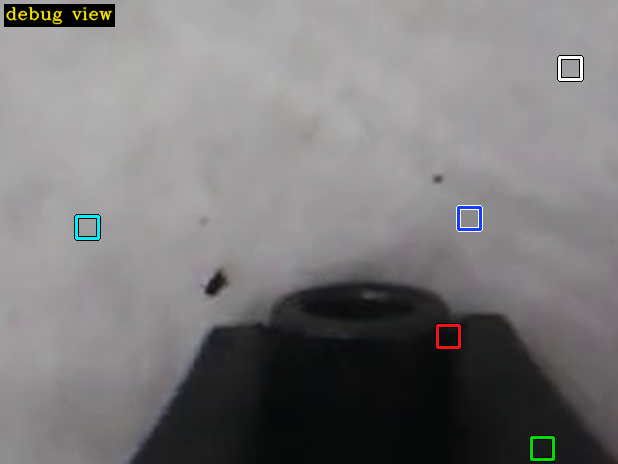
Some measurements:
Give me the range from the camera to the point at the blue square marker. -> 10.9 cm
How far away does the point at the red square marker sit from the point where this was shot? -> 10.5 cm
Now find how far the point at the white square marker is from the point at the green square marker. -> 3.4 cm
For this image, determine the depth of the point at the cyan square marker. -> 11.2 cm
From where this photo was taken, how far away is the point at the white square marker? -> 10.5 cm
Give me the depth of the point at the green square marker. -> 9.3 cm
